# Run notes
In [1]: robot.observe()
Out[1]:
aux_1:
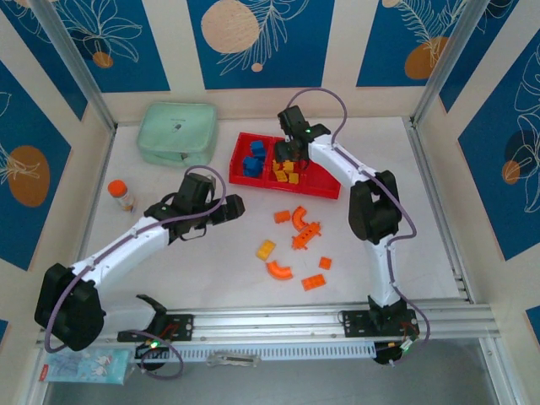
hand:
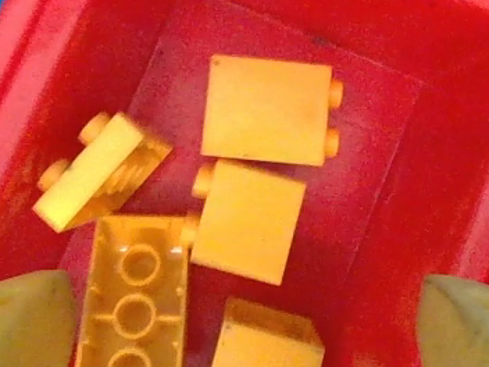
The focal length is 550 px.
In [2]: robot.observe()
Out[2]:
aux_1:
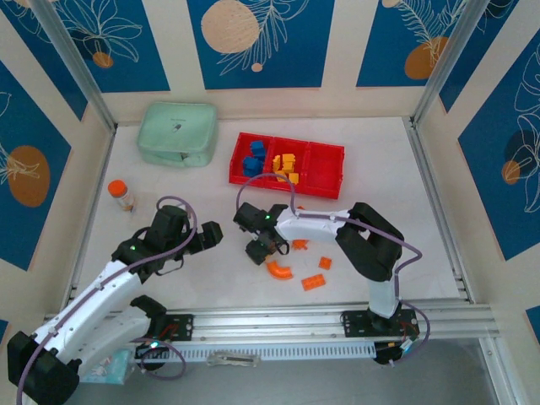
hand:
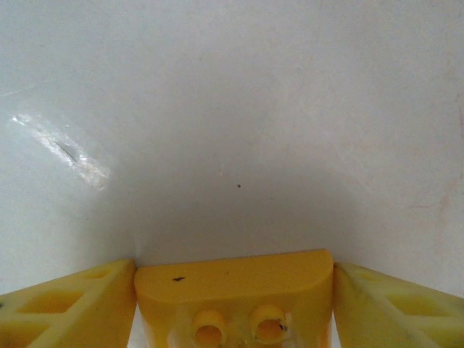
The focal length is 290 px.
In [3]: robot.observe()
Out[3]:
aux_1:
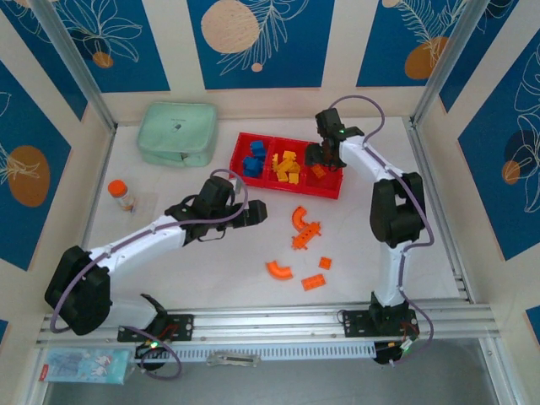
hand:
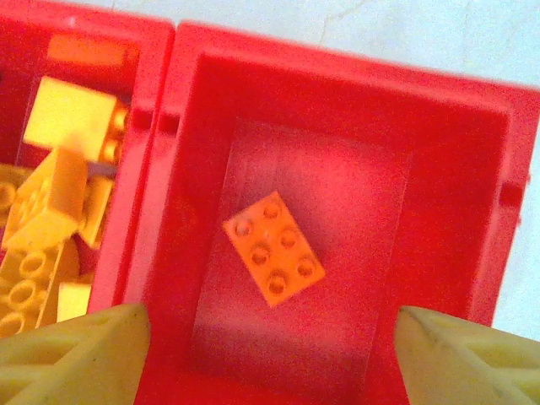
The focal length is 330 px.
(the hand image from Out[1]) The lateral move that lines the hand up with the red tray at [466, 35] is 59 mm right.
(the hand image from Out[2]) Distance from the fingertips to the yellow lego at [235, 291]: 15 mm.
